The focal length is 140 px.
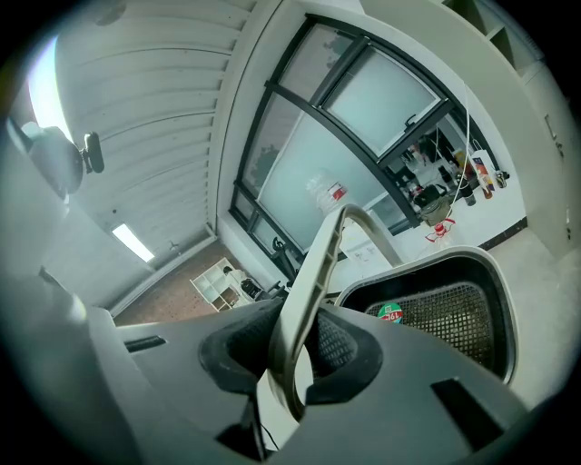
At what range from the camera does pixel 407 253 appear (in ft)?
3.247

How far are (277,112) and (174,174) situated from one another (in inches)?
68.01

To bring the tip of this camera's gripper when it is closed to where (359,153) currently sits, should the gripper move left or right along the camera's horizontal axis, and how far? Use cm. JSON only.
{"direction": "right", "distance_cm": 63.1}

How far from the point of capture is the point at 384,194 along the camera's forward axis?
3.906 feet

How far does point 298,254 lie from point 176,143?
252.0 centimetres

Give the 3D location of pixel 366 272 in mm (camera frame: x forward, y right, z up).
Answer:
(1029, 619, -314)

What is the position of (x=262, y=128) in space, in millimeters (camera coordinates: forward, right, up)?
(1609, -397, 1468)

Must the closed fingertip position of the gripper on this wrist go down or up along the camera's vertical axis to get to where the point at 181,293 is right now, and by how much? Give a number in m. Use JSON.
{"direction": "down", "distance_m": 1.449}

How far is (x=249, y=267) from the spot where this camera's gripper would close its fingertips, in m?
3.709

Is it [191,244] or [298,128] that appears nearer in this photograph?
[298,128]

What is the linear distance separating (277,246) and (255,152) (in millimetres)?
1509

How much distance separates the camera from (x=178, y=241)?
2.851 metres

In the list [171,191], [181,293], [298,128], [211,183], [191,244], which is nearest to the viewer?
[298,128]

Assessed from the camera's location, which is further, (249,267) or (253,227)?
(249,267)

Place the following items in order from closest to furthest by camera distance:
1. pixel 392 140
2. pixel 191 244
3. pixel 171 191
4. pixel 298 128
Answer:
pixel 392 140 → pixel 298 128 → pixel 171 191 → pixel 191 244

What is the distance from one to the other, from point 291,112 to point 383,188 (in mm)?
1317

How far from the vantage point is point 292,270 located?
63.19 inches

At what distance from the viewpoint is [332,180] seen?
0.924m

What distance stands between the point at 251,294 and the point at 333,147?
8.997ft

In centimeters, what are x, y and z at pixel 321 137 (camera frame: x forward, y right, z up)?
(126.1, 32.3, 102.4)

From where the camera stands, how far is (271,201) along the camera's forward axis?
7.464ft

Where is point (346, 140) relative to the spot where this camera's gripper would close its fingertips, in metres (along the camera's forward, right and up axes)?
(0.967, 0.515, 0.921)

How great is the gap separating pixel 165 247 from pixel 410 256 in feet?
14.146

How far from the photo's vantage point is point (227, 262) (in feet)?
11.326

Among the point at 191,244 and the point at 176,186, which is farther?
the point at 191,244

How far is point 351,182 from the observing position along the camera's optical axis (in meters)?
1.339

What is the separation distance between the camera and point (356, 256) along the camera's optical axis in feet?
3.310
